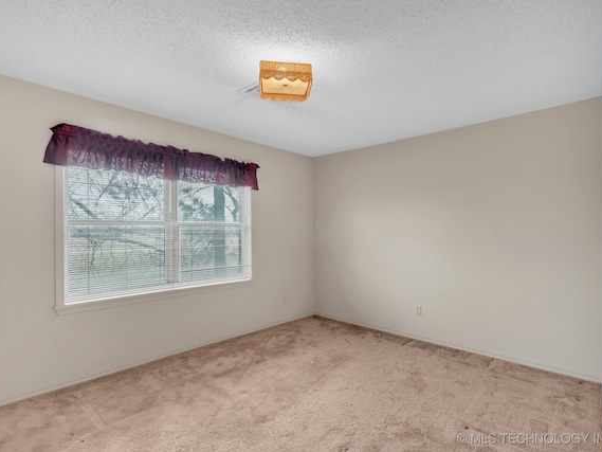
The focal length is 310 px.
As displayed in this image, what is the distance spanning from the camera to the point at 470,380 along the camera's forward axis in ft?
8.76

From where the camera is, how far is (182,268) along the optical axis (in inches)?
137

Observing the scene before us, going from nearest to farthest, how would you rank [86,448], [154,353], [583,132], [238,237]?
[86,448]
[583,132]
[154,353]
[238,237]

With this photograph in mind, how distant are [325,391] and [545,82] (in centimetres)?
298

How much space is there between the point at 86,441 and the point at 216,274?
77.2 inches

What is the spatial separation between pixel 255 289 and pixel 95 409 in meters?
2.03

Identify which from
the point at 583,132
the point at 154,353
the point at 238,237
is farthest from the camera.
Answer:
the point at 238,237

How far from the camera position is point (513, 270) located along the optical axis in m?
2.99

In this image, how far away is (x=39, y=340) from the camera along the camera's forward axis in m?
2.56

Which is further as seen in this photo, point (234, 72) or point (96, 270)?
point (96, 270)

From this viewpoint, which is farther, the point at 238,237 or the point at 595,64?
the point at 238,237

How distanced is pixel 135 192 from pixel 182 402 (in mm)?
1953

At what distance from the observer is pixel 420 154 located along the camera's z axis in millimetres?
3674

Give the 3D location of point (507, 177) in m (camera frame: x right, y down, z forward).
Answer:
(2.04, -0.48, 3.03)

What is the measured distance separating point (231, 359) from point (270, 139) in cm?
257

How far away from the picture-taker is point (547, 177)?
2.80 metres

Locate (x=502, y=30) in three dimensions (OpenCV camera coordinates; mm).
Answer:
(1143, -1112, 1741)

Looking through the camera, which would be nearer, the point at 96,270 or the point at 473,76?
the point at 473,76

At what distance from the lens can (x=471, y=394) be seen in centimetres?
245

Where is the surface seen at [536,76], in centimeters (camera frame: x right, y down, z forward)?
(174, -110, 225)

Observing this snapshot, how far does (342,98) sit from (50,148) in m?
2.42

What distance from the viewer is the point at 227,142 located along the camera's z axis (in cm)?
382

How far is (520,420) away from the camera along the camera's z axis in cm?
210
